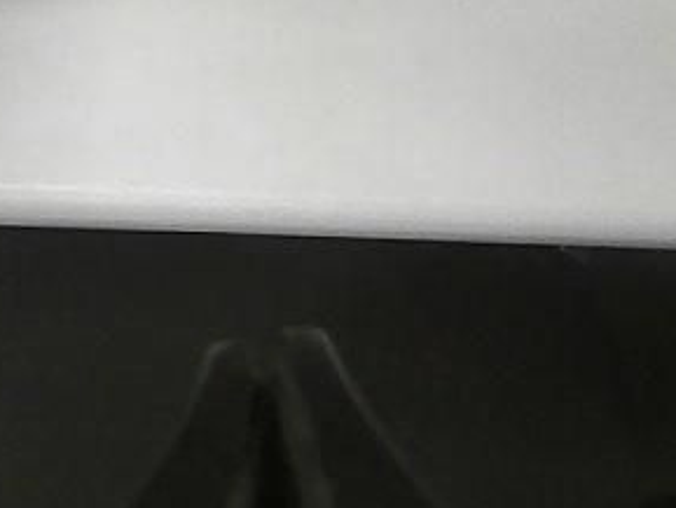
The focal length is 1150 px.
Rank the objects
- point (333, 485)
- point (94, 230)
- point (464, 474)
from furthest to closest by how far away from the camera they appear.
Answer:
point (464, 474) > point (94, 230) > point (333, 485)

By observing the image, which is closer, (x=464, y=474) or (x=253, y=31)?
(x=253, y=31)

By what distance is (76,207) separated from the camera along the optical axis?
424 millimetres

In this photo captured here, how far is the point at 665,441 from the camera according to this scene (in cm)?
119.1

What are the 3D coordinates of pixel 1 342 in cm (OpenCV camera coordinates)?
(-34.4, 9.1, 117.6)

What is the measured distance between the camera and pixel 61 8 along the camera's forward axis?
453 millimetres

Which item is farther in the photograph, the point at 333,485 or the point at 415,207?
the point at 415,207

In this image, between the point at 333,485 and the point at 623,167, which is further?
the point at 623,167

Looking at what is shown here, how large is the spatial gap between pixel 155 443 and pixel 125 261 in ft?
0.621

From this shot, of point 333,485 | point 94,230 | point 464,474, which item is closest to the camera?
point 333,485

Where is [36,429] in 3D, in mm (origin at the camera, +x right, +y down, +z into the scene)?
(-299, 172, 1153)

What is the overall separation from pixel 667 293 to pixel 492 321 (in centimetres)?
18.5

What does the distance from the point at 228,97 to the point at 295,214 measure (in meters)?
0.055

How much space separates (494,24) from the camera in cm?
46.5

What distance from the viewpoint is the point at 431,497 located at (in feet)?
0.285

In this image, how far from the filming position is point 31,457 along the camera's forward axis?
1.143 meters

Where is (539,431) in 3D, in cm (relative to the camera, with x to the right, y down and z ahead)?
(19.6, 17.2, 118.5)

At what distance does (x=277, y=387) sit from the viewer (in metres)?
0.102

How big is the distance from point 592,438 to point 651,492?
70 millimetres

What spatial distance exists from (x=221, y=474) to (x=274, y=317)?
3.671 ft

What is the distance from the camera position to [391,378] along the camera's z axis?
119.2 centimetres

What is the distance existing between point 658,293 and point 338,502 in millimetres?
1201

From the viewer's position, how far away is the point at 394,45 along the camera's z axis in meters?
0.458
